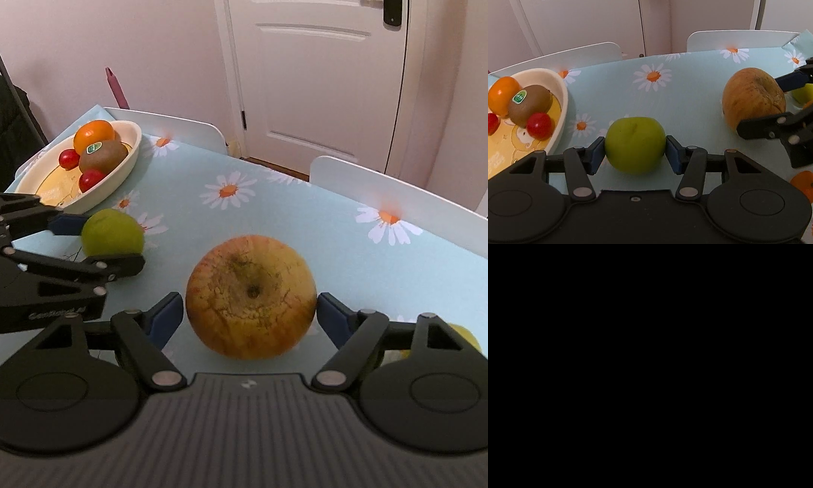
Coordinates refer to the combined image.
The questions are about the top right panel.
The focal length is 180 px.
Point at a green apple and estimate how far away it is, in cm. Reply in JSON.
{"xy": [635, 144], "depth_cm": 12.5}
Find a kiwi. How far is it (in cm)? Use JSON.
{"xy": [530, 107], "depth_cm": 19.2}
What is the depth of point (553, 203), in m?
0.050
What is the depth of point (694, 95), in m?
0.217
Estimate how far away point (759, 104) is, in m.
0.126
